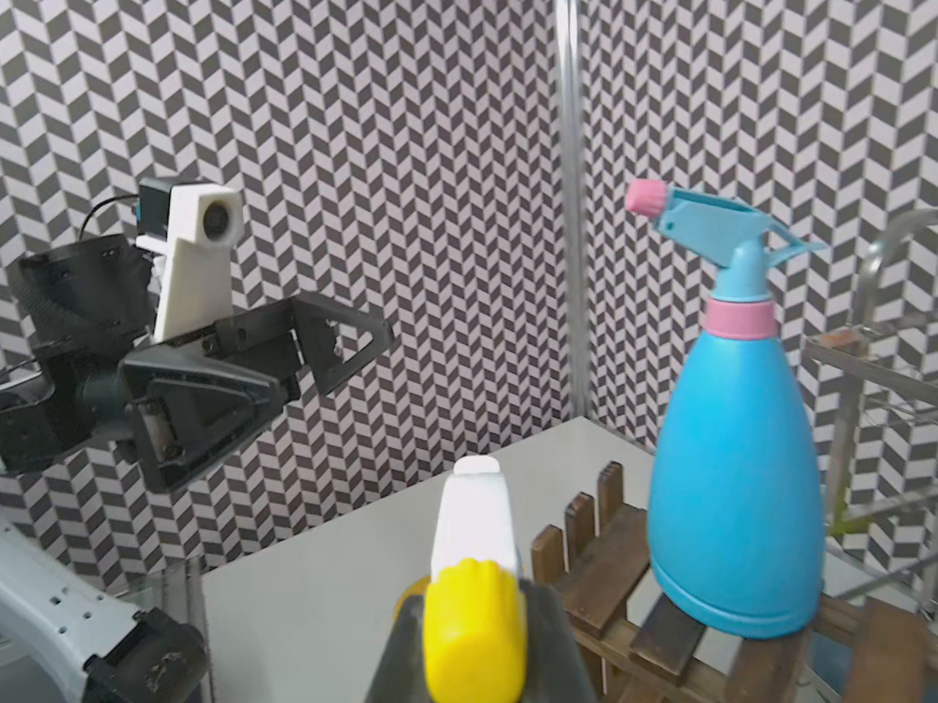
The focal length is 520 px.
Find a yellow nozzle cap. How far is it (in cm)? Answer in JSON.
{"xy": [475, 609], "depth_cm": 6.9}
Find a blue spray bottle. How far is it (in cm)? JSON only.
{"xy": [737, 491], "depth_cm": 23.1}
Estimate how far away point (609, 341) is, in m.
0.890
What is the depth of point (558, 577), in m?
0.293
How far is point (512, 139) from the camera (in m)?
0.880
